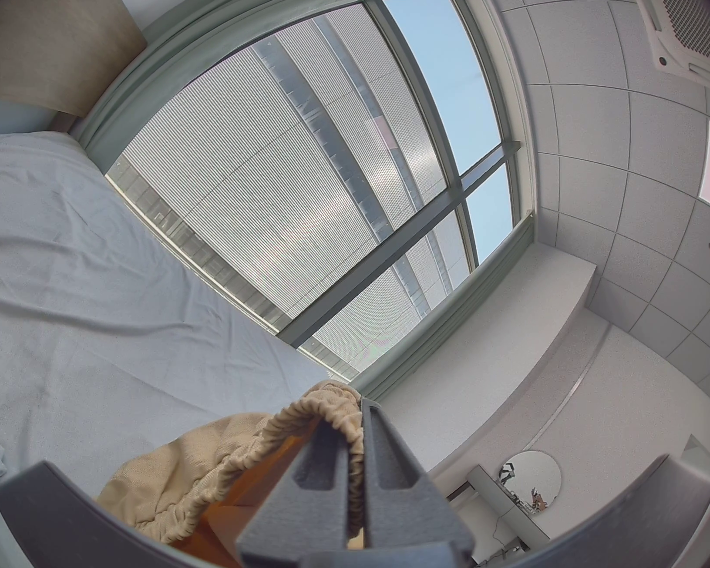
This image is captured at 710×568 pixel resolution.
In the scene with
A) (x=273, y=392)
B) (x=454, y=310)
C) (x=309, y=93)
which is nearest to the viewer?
(x=273, y=392)

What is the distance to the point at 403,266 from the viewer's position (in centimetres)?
160.1

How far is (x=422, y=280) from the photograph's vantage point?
176.5 cm

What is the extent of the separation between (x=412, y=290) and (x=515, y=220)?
1.614 meters

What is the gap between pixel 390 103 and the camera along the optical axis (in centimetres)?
112.4

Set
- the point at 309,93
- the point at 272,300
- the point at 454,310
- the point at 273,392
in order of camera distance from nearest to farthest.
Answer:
the point at 273,392 → the point at 309,93 → the point at 272,300 → the point at 454,310

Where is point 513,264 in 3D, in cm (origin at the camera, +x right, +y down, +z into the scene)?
(171.6, -21.4, 214.2)

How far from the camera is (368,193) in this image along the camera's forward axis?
1329 mm

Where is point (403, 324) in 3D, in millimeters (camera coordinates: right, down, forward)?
(412, 336, 1865)

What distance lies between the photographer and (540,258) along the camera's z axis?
2058 mm

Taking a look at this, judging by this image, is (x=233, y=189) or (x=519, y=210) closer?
(x=233, y=189)

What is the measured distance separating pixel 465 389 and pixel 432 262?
109.6 cm

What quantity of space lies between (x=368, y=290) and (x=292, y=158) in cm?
93.4

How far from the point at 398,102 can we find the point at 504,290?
194.9 centimetres

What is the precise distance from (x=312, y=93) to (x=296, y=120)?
0.173 m

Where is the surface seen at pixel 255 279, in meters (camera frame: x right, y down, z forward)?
(-0.555, -0.028, 1.197)

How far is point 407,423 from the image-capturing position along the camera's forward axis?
1.678 meters

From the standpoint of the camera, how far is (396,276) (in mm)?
1601

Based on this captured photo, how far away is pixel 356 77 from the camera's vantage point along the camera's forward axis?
0.969m

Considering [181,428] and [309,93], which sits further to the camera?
[309,93]

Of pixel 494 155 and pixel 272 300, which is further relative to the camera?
pixel 494 155

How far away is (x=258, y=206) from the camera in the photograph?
41.23 inches

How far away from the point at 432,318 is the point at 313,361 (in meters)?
1.017
